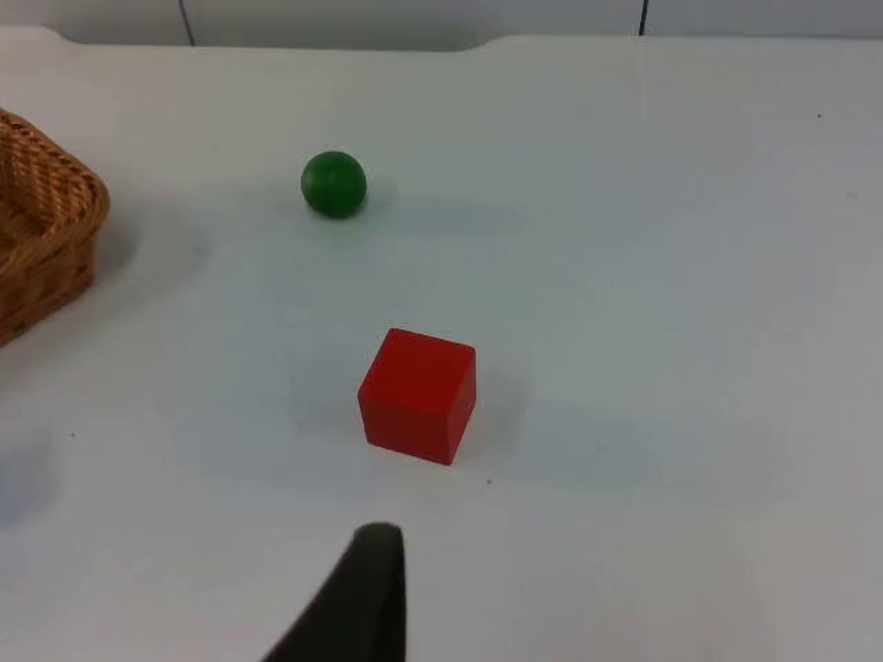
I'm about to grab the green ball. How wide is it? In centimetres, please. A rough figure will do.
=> ~4 cm
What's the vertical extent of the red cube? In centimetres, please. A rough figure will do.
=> ~5 cm
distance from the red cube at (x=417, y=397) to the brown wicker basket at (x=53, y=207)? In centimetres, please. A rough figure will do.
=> ~30 cm
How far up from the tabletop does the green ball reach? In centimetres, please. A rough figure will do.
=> ~4 cm
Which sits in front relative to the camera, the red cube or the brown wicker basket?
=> the red cube
